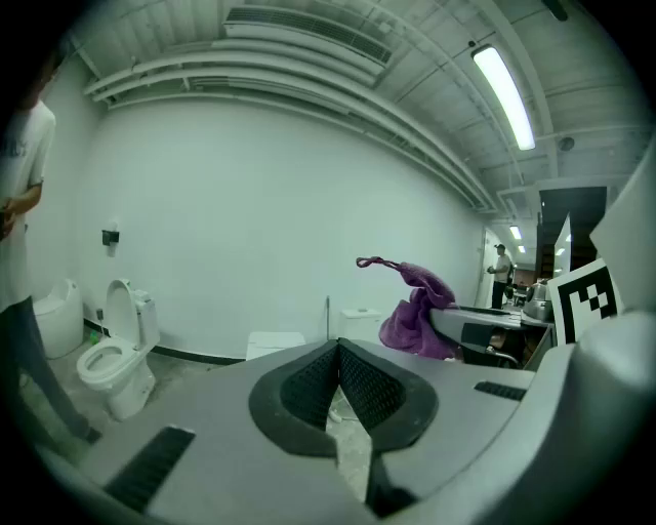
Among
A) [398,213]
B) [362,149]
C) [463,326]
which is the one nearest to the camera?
[463,326]

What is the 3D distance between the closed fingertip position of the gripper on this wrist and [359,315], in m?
1.22

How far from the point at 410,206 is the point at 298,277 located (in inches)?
62.86

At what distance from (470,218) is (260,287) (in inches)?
147.81

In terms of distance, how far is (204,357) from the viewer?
1115 mm

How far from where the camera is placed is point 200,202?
3.391ft

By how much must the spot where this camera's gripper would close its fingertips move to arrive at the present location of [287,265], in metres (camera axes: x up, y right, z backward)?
(0.030, -0.399, -1.244)

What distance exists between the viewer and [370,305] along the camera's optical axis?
5.573 ft

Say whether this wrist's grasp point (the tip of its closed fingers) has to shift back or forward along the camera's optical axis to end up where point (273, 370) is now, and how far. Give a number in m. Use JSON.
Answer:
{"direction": "back", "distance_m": 0.047}

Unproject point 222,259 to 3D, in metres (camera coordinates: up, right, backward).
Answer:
(0.022, -0.915, -1.156)

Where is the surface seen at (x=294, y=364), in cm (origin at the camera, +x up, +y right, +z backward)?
(-5.3, -1.9, -7.1)

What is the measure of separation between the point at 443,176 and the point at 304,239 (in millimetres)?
2159

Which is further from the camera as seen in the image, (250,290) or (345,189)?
(345,189)

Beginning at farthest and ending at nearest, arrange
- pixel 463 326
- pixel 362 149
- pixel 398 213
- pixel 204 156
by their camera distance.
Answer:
pixel 398 213, pixel 362 149, pixel 204 156, pixel 463 326

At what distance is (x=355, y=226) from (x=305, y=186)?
2.024ft

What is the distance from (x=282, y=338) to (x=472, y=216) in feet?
12.46

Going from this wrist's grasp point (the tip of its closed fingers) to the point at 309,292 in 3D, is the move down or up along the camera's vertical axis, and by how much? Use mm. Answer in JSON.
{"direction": "down", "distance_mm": 235}

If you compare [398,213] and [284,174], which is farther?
[398,213]

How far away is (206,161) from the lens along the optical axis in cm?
99.5

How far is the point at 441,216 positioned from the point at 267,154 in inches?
95.44

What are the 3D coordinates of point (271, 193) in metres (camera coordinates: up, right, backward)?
(0.605, -0.524, -1.237)

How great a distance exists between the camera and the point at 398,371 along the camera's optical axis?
2.41 inches

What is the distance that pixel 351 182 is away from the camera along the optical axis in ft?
4.84

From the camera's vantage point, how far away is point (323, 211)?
55.61 inches

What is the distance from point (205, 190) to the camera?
103.5 centimetres

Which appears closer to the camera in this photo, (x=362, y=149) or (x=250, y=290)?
(x=250, y=290)

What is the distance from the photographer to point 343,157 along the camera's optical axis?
142.0 cm
